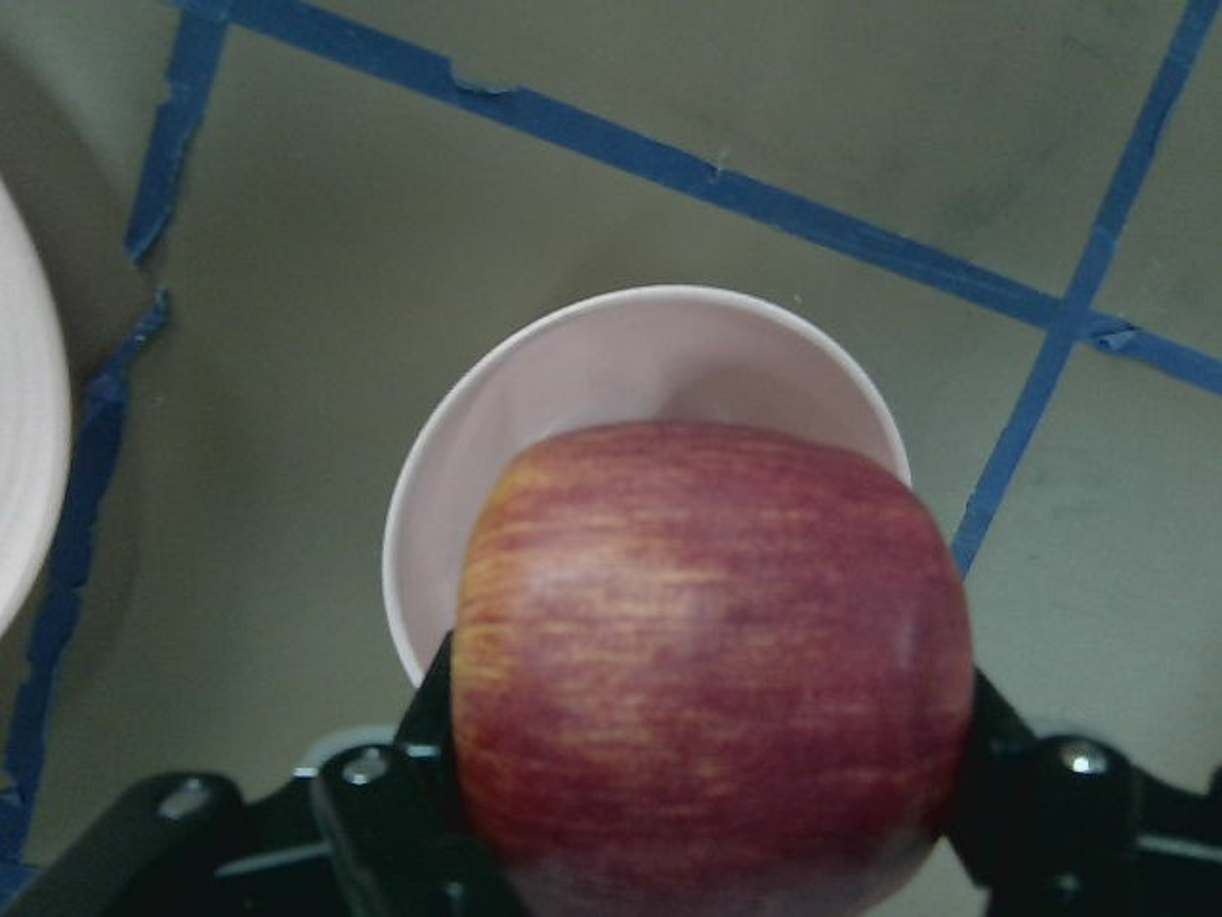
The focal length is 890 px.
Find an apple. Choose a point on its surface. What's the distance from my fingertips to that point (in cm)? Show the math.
Where the fingertips would meet: at (690, 672), depth ≈ 15.9 cm
Apple: at (711, 682), depth ≈ 12.3 cm
Forward = object depth - fingertip depth = 12.3 - 15.9 = -3.6 cm
Right of the fingertips ≈ 0.0 cm
Down from the fingertips ≈ -0.7 cm
Total distance = √(forward² + right² + down²) = √((-3.6)² + 0.0² + (-0.7)²) = 3.7 cm
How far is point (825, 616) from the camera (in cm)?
12.7
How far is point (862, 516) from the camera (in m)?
0.133
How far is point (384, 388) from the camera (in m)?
0.228
